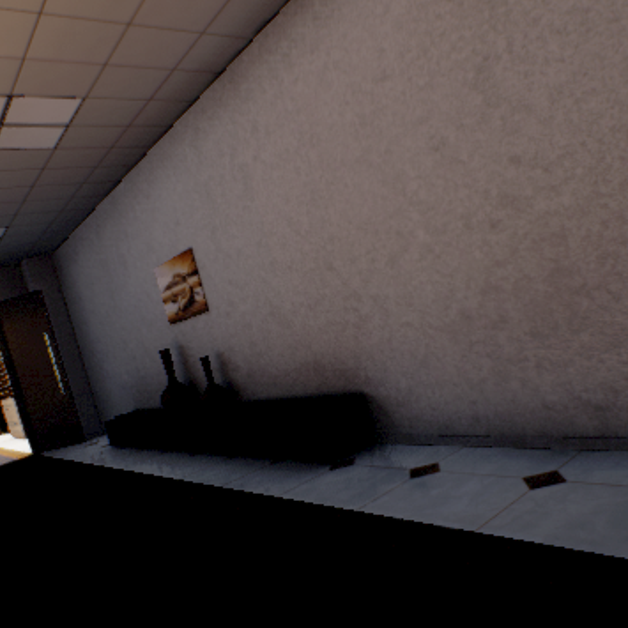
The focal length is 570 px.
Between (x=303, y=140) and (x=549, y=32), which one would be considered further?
(x=303, y=140)

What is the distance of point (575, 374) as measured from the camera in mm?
2709

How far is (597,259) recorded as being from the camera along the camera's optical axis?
2.52 metres

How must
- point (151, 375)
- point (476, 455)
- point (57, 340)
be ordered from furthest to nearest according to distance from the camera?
point (57, 340)
point (151, 375)
point (476, 455)

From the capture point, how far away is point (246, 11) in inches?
149

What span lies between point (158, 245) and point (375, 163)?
3.37 meters

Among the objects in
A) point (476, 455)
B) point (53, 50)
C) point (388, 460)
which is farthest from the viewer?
point (53, 50)

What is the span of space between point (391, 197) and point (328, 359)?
139 cm

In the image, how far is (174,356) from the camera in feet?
21.3

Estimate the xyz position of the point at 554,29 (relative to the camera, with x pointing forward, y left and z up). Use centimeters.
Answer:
(249, -106, 124)

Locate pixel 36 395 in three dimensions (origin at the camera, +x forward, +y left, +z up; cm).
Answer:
(910, 432, -130)

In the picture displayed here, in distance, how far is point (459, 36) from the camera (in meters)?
2.86

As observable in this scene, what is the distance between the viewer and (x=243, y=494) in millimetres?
3608

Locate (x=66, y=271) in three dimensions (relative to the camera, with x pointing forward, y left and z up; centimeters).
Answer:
(898, 377, 62)

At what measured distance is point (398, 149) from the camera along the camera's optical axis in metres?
3.32

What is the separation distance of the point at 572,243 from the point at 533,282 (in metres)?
0.28

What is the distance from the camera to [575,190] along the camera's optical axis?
8.34 feet

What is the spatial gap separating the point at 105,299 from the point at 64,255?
60.0 inches

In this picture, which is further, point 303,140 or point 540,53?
point 303,140

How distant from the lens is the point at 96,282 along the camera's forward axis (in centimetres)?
800

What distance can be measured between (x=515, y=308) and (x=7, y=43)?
3.30 m

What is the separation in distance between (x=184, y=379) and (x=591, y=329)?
4736 mm
